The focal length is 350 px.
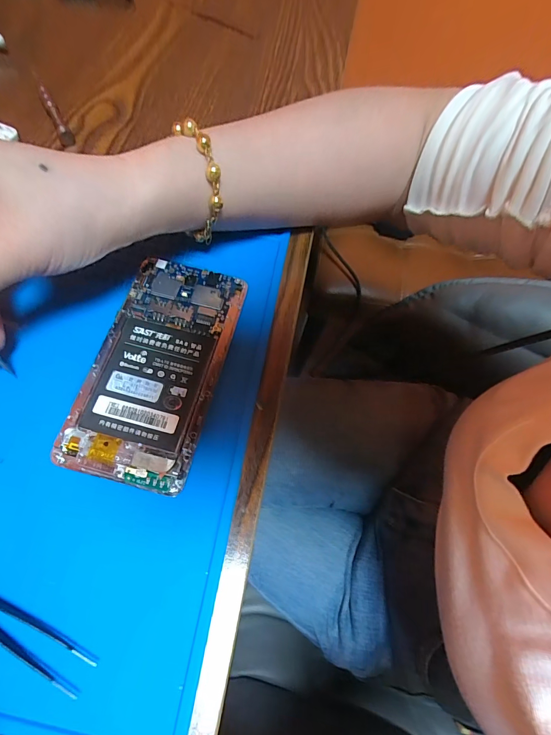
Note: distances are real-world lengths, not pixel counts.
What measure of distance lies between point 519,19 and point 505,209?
1.134 feet

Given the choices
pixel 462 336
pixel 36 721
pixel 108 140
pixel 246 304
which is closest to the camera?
pixel 36 721

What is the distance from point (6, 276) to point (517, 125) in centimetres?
28.4

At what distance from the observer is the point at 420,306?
57.3 cm

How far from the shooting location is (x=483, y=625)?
18.6 cm

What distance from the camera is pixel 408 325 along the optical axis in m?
0.571

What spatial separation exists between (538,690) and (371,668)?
0.828 ft

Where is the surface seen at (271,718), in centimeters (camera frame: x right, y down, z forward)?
(-0.7, 37.0, 33.0)

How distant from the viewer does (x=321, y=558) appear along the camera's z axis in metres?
0.358

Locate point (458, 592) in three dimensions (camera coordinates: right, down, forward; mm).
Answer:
(106, 135, 208)

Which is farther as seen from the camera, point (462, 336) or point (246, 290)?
point (462, 336)

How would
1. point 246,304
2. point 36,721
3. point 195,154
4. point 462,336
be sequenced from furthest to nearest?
point 462,336
point 246,304
point 195,154
point 36,721

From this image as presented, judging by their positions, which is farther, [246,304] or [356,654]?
[356,654]

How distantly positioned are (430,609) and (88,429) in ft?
1.058

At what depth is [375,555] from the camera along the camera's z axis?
0.351 meters

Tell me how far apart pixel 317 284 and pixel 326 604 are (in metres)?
0.507

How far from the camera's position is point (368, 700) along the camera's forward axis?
0.380m

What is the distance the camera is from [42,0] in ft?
1.341

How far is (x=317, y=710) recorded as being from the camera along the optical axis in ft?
1.156

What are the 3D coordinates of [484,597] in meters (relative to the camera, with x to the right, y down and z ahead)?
(0.111, 0.128, 0.193)

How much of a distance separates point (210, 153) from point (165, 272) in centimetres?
7.0

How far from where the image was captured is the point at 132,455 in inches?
6.68
